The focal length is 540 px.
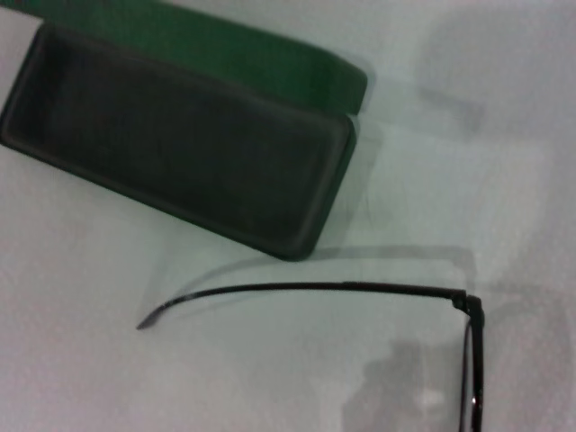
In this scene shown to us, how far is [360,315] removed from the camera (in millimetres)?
232

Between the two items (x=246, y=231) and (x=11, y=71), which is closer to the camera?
(x=246, y=231)

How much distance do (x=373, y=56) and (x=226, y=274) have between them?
0.118m

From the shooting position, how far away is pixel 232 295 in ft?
0.806

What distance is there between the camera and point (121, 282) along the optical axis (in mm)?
259

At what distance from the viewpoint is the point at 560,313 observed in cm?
21.5

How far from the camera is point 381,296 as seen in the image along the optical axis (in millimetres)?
231

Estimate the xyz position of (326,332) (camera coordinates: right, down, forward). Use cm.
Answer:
(1.4, 5.0, 23.5)

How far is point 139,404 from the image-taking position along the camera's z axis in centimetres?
24.9

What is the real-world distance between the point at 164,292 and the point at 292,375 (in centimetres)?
7.0

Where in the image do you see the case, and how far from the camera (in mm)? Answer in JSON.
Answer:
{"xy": [179, 144], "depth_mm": 244}

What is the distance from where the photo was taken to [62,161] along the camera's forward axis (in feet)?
0.845

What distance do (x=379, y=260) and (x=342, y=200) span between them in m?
0.031

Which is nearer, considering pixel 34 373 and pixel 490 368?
pixel 490 368

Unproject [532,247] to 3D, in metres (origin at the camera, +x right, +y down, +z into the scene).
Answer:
(0.096, 0.012, 0.221)

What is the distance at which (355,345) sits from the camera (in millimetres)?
231

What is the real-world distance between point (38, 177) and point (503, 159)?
22.2 centimetres
